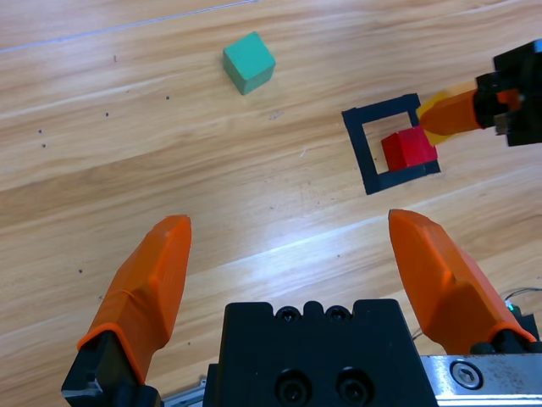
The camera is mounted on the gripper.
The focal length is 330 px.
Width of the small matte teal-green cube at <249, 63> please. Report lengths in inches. 2.0 inches
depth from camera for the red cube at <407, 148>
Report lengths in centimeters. 35.9 centimeters
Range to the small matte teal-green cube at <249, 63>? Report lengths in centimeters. 34.0 centimeters
